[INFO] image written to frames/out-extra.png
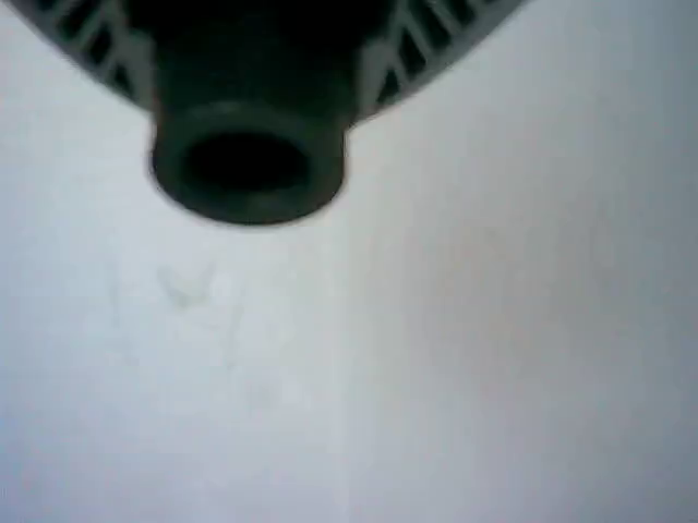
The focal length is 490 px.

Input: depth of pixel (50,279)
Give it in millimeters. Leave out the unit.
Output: 252
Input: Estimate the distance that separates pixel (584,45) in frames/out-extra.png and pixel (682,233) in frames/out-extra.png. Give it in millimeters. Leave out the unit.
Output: 105
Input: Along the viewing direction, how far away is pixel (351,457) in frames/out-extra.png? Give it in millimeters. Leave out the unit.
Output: 235
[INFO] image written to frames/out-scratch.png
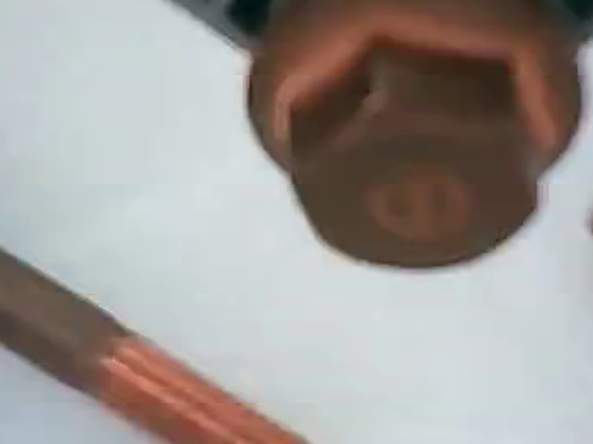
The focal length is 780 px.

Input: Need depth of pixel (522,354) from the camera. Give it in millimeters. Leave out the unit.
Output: 235
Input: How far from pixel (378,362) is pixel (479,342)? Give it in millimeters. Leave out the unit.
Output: 29
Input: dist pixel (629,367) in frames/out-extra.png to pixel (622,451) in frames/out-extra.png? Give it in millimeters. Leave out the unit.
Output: 39
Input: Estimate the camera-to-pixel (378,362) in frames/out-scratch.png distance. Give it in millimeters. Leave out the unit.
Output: 232
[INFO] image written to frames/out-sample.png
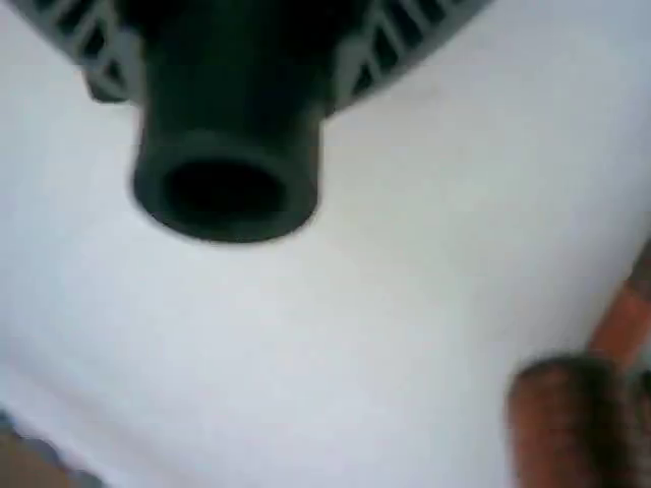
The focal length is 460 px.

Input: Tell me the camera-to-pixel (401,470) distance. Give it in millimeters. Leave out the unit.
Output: 195
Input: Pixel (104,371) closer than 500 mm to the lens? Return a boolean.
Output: true
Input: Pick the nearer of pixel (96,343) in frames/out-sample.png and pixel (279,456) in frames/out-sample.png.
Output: pixel (279,456) in frames/out-sample.png
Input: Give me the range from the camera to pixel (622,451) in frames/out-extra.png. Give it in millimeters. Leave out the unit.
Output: 229
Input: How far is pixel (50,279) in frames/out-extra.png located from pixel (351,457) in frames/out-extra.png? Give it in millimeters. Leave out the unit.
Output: 174
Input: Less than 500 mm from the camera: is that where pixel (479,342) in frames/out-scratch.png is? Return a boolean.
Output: true
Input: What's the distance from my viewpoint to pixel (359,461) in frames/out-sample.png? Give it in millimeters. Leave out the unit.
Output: 195
